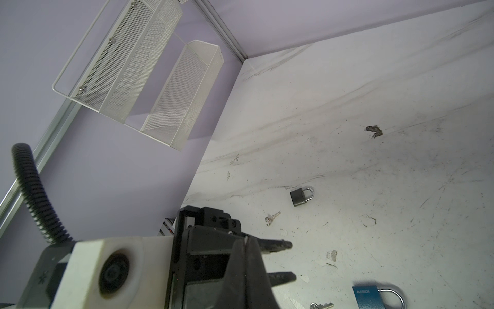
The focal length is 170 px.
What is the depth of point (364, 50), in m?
0.436
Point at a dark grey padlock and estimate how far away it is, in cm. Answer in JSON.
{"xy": [300, 196], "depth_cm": 38.7}
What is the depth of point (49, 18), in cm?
38.8
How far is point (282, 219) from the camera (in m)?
0.404
